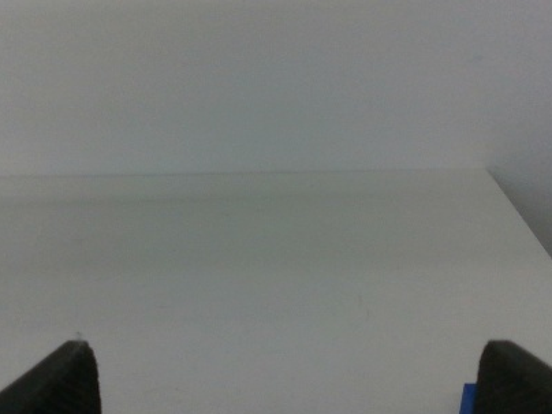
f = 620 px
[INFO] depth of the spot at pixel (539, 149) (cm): 65.2
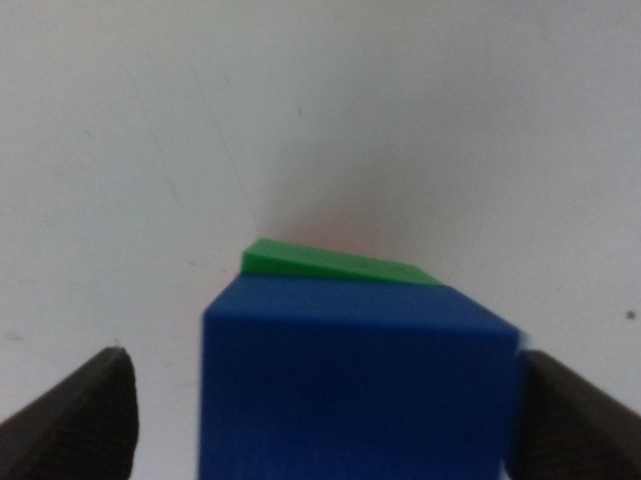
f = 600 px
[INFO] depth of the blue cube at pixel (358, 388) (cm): 12.9
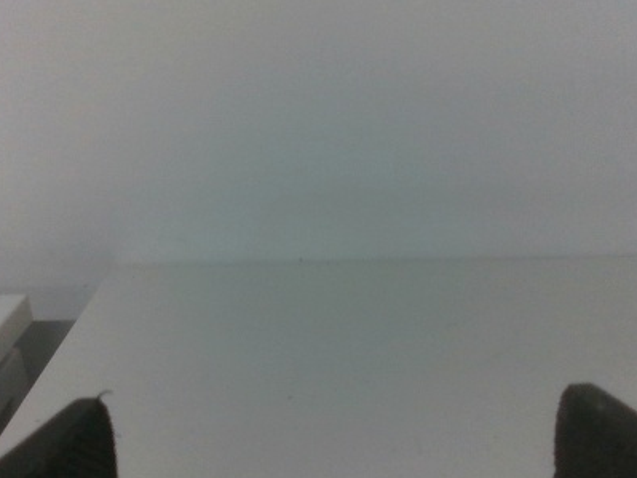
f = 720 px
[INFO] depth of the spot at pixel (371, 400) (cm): 46.5
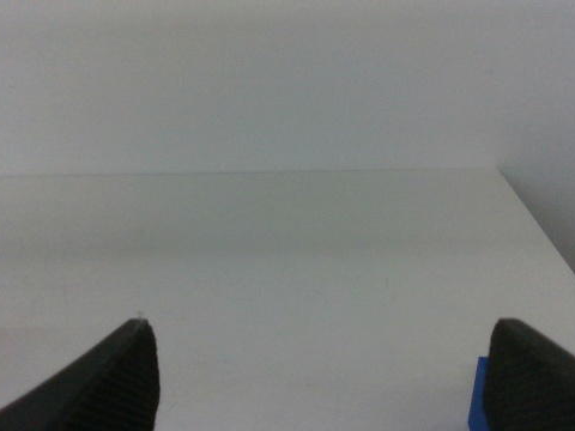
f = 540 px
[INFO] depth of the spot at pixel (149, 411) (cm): 11.3
